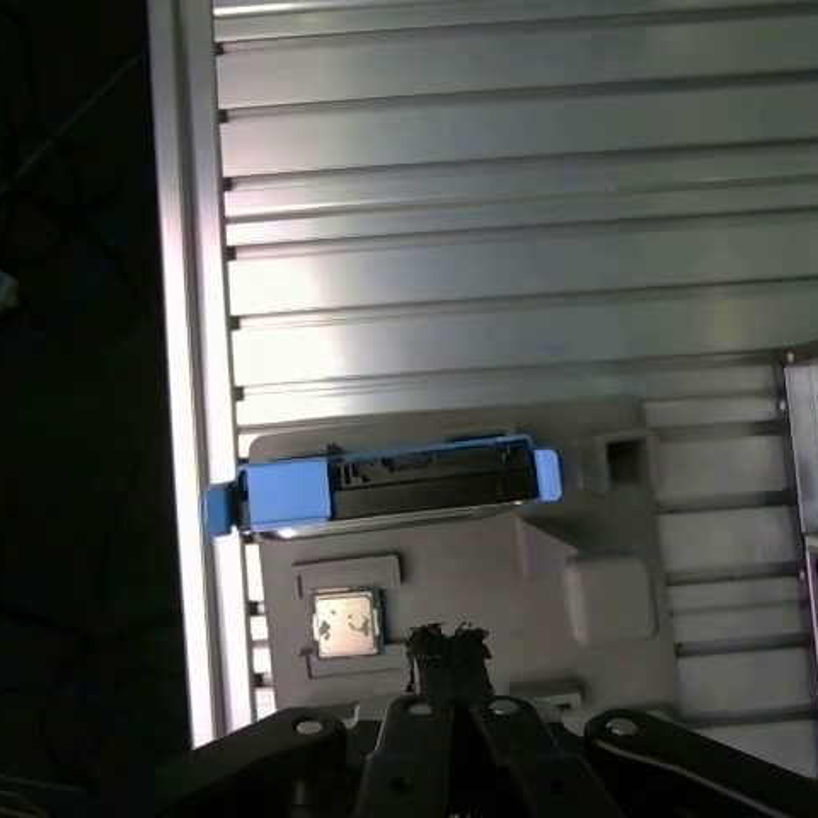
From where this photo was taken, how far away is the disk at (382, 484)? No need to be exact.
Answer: 22 centimeters
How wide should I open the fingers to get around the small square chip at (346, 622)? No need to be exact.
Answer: 4 centimeters
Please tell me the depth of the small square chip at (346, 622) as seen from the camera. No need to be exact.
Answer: 35 centimeters
